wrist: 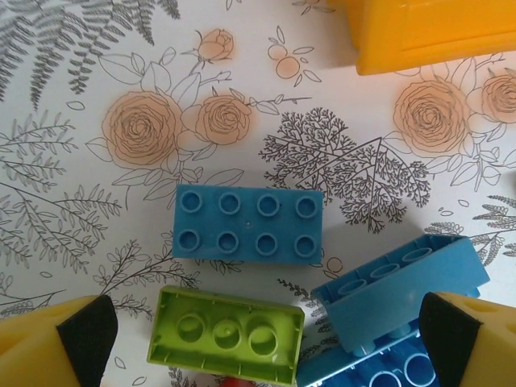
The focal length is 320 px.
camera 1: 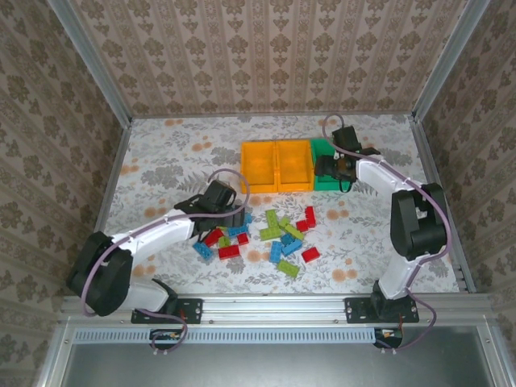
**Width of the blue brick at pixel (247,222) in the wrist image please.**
3 cm

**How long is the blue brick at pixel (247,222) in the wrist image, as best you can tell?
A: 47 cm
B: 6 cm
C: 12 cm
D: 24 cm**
B: 6 cm

